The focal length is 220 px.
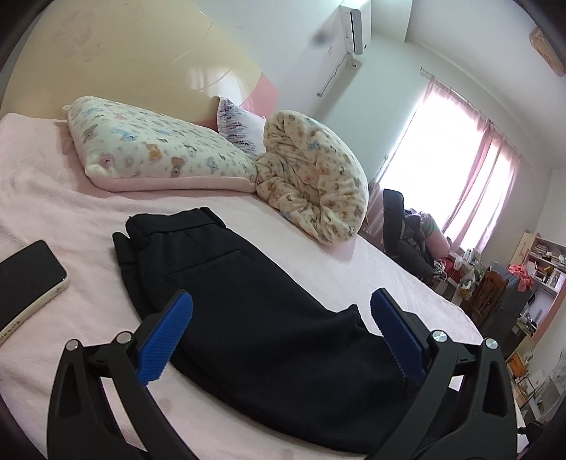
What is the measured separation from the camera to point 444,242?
1.54 m

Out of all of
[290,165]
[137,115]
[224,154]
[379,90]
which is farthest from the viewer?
[379,90]

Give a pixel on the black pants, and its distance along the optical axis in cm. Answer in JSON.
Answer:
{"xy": [226, 300], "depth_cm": 22.3}

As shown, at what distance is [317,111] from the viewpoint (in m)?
2.31

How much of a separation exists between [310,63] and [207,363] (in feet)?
7.07

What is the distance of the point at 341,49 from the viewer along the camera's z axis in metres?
1.74

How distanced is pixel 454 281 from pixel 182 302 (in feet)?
8.31

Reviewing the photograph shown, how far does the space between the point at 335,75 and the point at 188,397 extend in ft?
9.45

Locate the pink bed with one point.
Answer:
[53, 177]

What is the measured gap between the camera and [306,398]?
0.17 m

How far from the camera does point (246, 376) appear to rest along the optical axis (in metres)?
0.16

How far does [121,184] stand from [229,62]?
88.8 centimetres

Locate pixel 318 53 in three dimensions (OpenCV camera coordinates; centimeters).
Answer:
(34.2, -166.7, 151.0)

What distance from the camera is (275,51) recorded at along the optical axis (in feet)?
3.59

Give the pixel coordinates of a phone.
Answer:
(27, 280)

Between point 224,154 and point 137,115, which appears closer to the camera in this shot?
point 137,115

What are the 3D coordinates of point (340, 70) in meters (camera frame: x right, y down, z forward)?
(0.707, -1.970, 2.042)

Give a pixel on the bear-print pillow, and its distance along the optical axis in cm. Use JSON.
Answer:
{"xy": [155, 148], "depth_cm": 33.2}

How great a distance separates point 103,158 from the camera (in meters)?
0.24

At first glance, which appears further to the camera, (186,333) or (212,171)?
(212,171)

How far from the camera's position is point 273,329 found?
0.23 metres
